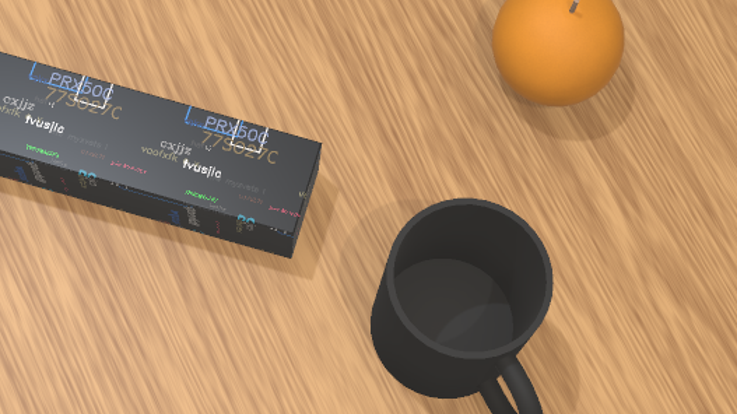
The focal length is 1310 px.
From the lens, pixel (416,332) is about 54.6 cm away.
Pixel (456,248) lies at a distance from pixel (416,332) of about 8.7 cm.
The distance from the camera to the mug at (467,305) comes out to 63.1 cm.
